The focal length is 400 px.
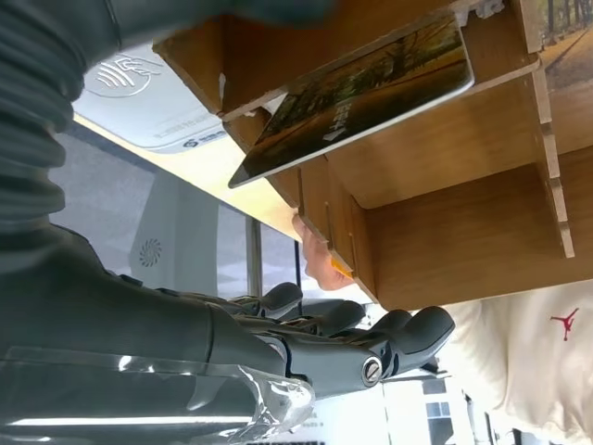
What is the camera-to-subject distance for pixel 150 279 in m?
1.27

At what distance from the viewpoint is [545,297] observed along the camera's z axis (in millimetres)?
704

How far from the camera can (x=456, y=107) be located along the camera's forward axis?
6.83 inches

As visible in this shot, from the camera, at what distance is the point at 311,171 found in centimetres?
18.5

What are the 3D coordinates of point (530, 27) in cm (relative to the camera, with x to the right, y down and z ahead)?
(6.4, -5.4, 10.5)

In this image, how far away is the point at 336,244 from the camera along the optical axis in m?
0.19

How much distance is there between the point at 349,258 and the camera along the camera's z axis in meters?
0.20

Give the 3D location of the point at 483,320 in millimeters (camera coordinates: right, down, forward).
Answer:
(357, 187, 731)

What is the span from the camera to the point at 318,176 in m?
0.19

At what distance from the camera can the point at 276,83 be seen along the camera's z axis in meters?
0.13

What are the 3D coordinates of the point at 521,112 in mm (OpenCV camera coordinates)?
(101, -50, 172)

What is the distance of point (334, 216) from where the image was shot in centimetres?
19.6
